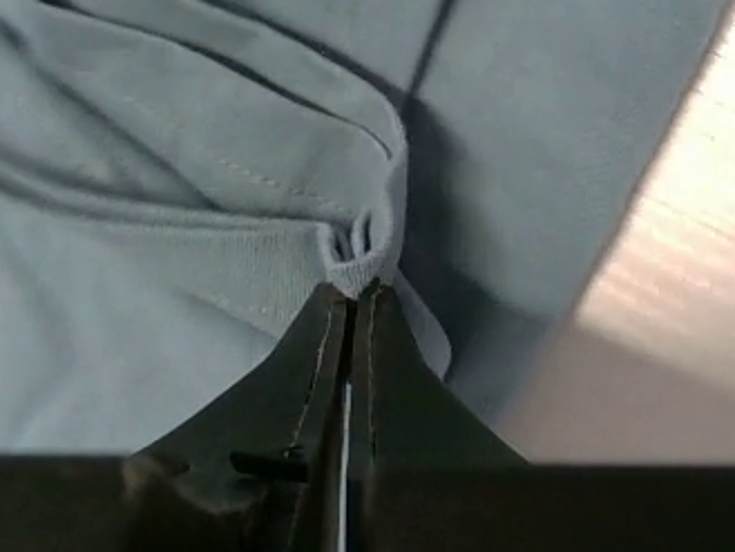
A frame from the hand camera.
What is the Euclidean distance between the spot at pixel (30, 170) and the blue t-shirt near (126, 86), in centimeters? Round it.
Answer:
3
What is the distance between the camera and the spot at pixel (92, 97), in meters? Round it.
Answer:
0.19
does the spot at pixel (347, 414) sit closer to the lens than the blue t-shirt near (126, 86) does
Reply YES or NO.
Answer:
YES
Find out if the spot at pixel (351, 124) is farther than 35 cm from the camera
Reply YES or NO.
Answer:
NO
